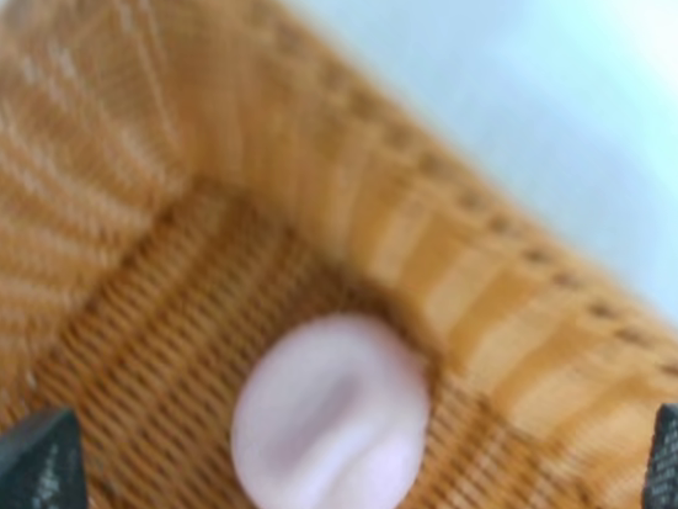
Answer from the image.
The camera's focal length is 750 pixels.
<question>Compute the depth of pixel x=571, y=30 in camera coordinates. Use cm. A rough figure will do. Digits only.</question>
<answer>29</answer>
<question>How far off is pixel x=646, y=26 from whoever took this picture, in cm? A rough figure will do. Digits only.</question>
<answer>29</answer>
<question>I want to know how far pixel x=275, y=327 is from pixel x=476, y=31. Use cm. A rough figure will do. Digits only.</question>
<answer>14</answer>
<question>Guess how far pixel x=476, y=31 is from the lens. Use cm. A rough figure will do. Digits only.</question>
<answer>29</answer>
<question>How far back from the lens is pixel x=275, y=327, in cm? A rough figure will do. Digits only.</question>
<answer>29</answer>
<question>How far into the scene is pixel x=166, y=245, counting from the camera, in cm? A rough figure will do. Digits only.</question>
<answer>29</answer>
<question>Camera-to-pixel x=206, y=192 range, in cm? A rough figure will do. Digits only.</question>
<answer>29</answer>
